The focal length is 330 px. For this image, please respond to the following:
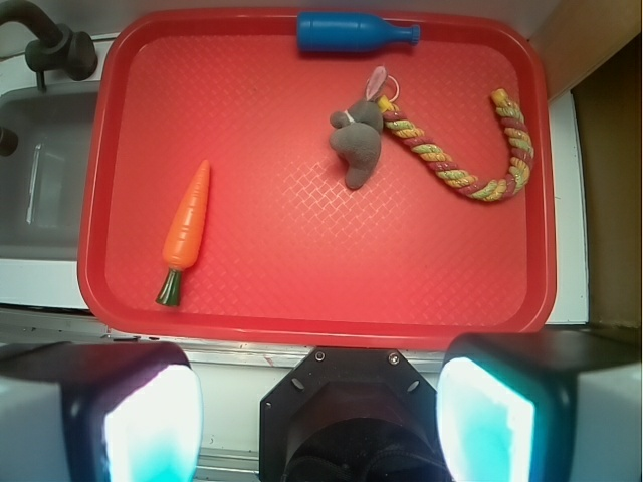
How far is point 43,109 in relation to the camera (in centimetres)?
34.4

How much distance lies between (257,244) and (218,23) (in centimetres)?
22.9

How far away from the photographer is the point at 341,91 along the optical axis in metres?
0.327

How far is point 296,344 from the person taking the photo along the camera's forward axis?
29.4 cm

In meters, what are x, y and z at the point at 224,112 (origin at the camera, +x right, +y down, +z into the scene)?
(-0.080, -0.132, 0.326)

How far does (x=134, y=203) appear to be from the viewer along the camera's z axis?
1.044 ft

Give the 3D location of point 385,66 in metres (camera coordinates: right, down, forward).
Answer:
(0.081, -0.182, 0.329)

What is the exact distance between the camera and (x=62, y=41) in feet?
1.002

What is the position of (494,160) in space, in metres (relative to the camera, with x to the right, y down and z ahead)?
(0.187, -0.085, 0.319)

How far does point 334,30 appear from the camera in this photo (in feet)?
1.004

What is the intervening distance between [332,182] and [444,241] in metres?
0.121

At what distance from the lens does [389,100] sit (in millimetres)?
320

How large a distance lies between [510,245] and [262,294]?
243 mm

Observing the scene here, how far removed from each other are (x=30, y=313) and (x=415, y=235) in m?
0.404

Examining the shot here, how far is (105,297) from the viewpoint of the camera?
1.005 ft

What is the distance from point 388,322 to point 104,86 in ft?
1.198

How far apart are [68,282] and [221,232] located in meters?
0.173

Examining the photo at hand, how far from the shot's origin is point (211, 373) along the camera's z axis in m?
0.313
